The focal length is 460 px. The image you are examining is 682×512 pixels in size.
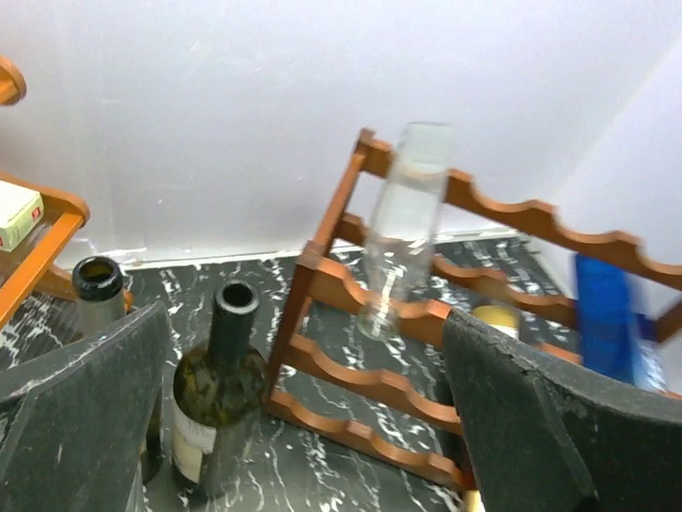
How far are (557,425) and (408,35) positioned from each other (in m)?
0.568

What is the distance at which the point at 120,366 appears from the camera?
0.109m

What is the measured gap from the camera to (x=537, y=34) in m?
0.627

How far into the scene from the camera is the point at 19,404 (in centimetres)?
7.0

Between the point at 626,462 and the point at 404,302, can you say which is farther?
the point at 404,302

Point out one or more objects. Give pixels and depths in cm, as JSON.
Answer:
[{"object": "rack", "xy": [383, 387], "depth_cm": 43.6}]

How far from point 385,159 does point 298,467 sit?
35.3 cm

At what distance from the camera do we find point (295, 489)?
1.594ft

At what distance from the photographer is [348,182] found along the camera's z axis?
1.541ft

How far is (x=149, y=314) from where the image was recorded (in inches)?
5.10

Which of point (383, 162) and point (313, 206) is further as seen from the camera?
point (313, 206)

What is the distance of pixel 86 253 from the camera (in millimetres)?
605

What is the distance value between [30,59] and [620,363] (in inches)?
26.28

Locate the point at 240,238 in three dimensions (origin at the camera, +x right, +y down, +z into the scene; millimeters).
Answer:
(-154, -27, 696)

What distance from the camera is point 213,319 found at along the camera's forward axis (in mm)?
287

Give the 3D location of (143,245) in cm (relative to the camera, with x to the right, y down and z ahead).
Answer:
(-28.3, -1.5, 64.1)

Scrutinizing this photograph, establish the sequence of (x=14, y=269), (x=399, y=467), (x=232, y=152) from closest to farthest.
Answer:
(x=14, y=269) < (x=399, y=467) < (x=232, y=152)

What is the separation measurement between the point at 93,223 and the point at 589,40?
724 millimetres
